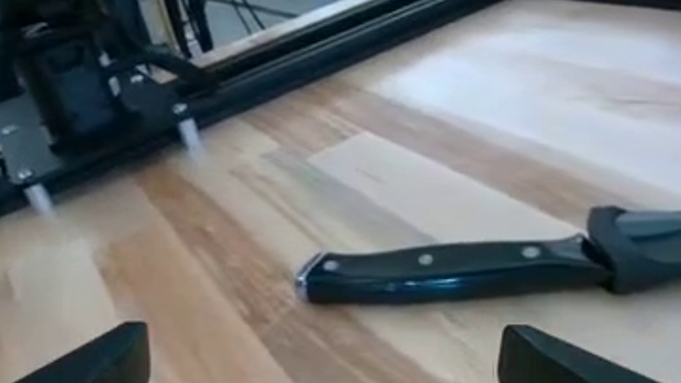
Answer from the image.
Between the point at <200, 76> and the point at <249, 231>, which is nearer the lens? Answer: the point at <249, 231>
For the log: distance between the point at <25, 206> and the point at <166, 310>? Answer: 0.181 m
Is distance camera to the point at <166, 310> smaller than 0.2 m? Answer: no
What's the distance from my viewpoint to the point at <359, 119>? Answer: 0.391 m
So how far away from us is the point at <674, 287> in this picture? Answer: 0.220 m
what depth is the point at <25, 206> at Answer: 0.379 m
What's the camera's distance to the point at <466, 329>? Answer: 0.219 m
